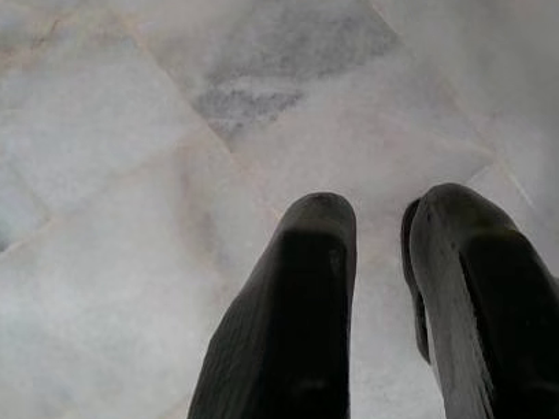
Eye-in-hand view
Which object has the greater depth, the spot at (503, 102) or the spot at (40, 107)?
the spot at (40, 107)

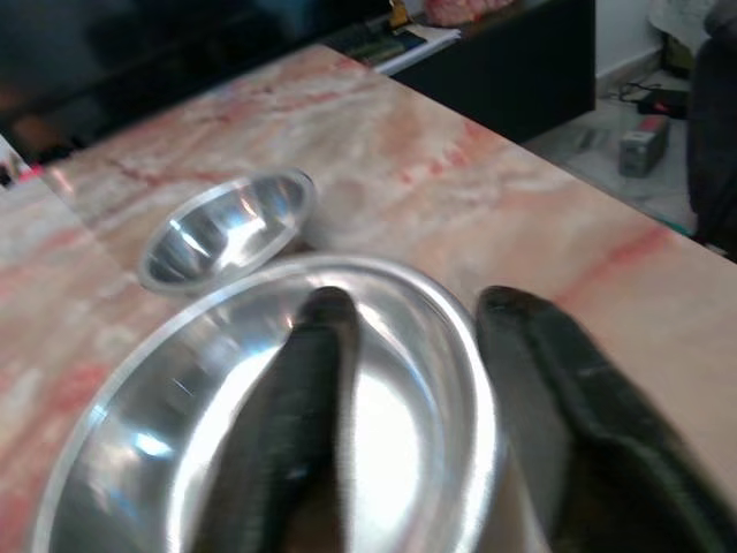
Which object has the greater depth, the spot at (142, 446) or the spot at (318, 114)?
the spot at (318, 114)

